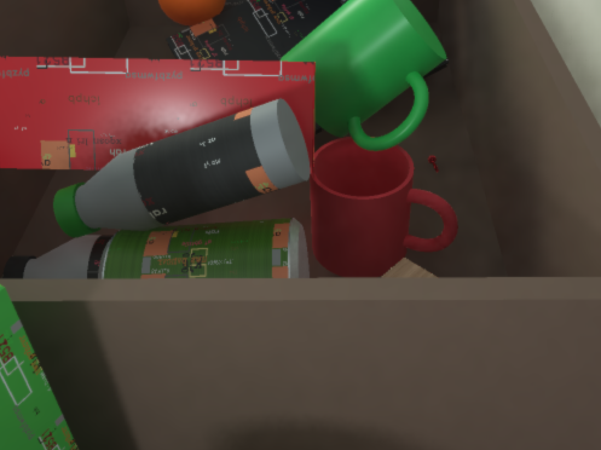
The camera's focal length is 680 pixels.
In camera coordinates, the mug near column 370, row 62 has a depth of 464 millimetres.
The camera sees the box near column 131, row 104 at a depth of 409 millimetres.
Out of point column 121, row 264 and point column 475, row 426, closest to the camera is point column 475, row 426.
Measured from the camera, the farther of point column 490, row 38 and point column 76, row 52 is point column 76, row 52.
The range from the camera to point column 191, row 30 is 630 millimetres.
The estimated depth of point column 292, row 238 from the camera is 370 millimetres.
